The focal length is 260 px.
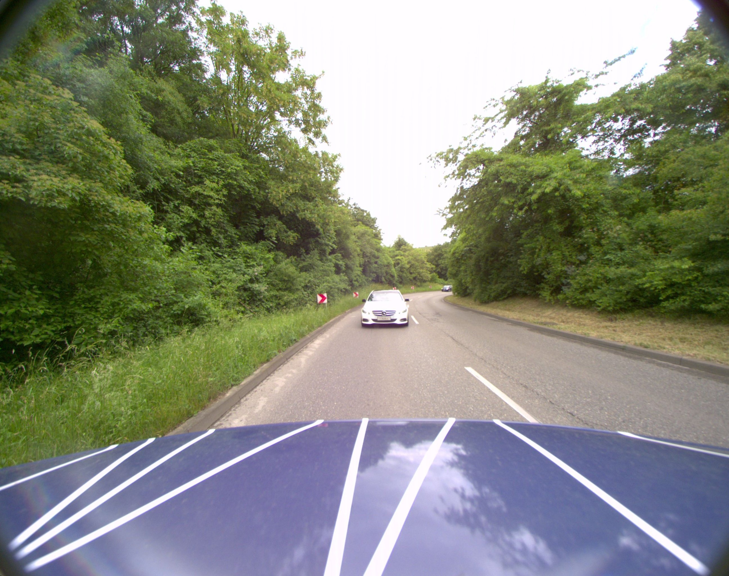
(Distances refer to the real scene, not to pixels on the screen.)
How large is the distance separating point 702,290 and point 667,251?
3287 millimetres

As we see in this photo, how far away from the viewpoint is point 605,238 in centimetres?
916

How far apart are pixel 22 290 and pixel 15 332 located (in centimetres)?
52

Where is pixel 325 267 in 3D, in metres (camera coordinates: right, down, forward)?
(-2.79, -1.59, 17.62)

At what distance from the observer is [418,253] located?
62.6 metres

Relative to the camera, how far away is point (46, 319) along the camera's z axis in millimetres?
3512

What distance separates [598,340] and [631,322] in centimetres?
208

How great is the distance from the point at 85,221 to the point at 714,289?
1217cm

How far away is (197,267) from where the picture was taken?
833 centimetres

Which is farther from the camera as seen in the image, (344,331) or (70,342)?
(344,331)

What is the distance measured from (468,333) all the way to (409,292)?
3862 cm

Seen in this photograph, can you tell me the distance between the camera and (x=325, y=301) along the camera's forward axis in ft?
44.2

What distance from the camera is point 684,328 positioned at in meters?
6.17

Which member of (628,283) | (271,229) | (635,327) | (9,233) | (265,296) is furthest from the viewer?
(271,229)

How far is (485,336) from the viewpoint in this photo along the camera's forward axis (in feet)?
27.3

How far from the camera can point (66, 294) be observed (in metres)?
4.55

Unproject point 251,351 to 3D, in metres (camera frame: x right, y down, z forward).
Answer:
(-2.25, 1.18, 5.01)

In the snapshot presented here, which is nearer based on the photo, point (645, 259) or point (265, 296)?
point (645, 259)

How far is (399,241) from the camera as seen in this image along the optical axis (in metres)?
62.5

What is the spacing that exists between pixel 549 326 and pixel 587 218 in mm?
4351

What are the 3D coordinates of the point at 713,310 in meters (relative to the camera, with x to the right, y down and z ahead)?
(7.56, 0.44, 5.57)

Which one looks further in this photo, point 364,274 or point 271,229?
point 364,274

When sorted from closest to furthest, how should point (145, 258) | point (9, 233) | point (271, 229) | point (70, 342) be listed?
point (9, 233) < point (70, 342) < point (145, 258) < point (271, 229)
